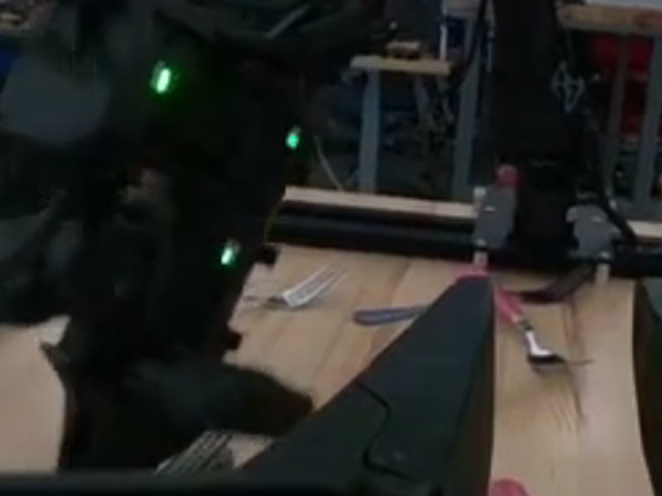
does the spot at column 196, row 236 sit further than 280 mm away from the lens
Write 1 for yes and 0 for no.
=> 1
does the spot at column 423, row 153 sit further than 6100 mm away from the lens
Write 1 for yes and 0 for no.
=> 0
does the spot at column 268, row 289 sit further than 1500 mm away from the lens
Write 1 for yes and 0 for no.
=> 0
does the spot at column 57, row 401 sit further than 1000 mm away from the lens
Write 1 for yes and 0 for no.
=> 0
